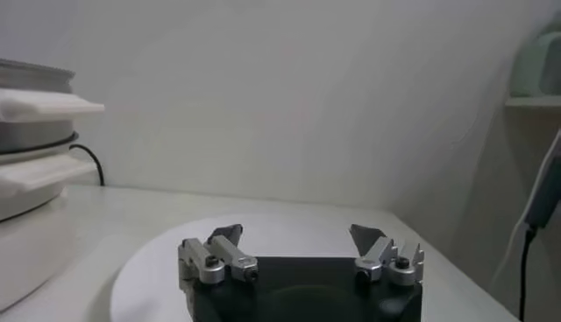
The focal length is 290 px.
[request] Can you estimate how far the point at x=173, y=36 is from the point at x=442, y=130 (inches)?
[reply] 23.1 inches
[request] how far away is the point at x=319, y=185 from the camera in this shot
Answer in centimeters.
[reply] 63.7 centimeters
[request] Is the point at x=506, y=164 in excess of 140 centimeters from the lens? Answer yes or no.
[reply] no
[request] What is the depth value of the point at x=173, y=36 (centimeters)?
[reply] 55.2 centimeters
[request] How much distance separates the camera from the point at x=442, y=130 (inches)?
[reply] 24.8 inches
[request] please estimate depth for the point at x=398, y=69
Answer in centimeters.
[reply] 59.3 centimeters
